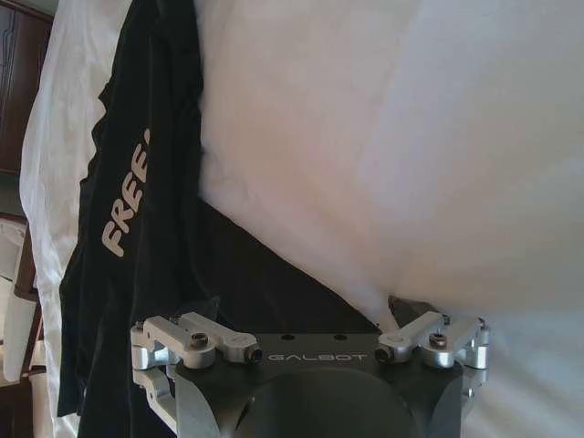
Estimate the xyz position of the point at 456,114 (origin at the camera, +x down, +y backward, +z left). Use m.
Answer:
(-0.042, -0.138, -0.066)

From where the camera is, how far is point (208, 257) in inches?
11.76

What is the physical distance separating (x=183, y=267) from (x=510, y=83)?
28.9 cm

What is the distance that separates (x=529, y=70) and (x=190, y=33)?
0.309m

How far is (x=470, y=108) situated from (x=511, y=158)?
2.5cm

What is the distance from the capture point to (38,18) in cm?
215.0

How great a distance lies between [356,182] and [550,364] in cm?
10.7

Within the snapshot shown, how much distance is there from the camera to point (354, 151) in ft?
0.595

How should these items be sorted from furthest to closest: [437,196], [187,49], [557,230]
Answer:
[187,49], [437,196], [557,230]

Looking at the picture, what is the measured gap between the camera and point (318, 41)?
205mm

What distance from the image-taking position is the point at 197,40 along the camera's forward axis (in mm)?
336

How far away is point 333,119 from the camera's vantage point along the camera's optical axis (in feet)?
0.635

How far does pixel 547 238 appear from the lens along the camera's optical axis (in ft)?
0.391

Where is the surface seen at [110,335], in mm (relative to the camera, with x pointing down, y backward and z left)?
(129, -404, 201)

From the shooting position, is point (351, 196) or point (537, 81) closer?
point (537, 81)

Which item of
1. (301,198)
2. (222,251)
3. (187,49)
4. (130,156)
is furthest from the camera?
(130,156)

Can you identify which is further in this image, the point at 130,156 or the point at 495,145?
the point at 130,156

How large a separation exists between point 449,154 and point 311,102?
93mm

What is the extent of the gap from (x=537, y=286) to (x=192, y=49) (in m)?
0.330

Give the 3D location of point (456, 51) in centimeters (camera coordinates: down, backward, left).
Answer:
(-6.6, -13.7, -6.5)

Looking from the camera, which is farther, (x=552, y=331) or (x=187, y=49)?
(x=187, y=49)

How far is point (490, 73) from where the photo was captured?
128mm

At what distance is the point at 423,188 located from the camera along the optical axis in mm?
152
